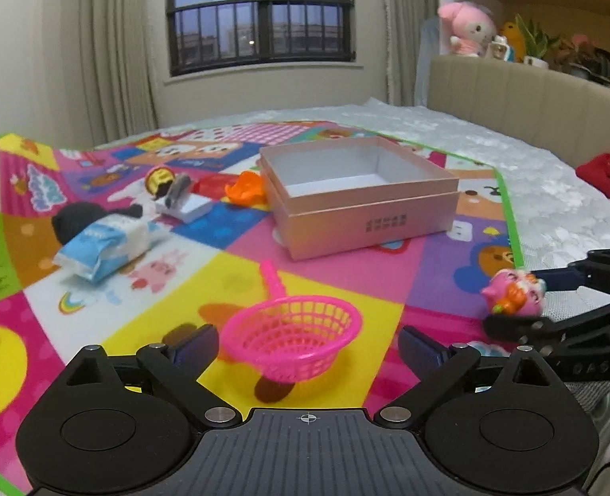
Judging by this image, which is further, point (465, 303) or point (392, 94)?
point (392, 94)

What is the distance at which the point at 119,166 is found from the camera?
0.631 m

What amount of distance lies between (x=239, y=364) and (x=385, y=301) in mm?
127

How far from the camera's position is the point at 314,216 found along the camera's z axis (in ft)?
0.870

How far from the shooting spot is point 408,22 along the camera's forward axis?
1694mm

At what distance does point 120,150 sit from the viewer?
71.3 cm

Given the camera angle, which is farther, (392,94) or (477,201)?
(392,94)

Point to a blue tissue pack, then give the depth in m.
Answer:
(108,240), 0.261 m

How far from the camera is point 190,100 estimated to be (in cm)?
182.3

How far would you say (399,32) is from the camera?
175.5 cm

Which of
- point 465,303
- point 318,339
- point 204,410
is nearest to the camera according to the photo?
point 204,410

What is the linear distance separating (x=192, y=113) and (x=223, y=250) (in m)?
1.979

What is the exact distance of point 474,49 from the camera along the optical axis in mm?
1121

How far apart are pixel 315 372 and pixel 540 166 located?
834 mm

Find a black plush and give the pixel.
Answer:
(76, 220)

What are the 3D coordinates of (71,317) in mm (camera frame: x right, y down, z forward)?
(-234, 67, 223)

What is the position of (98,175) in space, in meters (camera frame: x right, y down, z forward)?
(-0.492, -0.175, 0.568)

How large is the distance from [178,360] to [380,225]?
0.756 ft

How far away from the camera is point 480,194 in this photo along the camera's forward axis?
414 mm

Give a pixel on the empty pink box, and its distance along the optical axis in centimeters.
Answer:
(358, 192), 26.3 centimeters

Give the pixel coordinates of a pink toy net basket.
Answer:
(295,336)

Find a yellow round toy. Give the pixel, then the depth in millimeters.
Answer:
[159, 178], 421 millimeters
